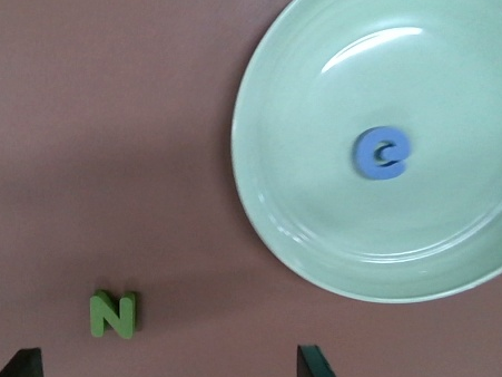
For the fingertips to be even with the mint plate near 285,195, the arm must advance 10.7cm.
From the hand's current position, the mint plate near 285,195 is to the right.
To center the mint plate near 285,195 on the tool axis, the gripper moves 6.5cm right and 4.8cm up.
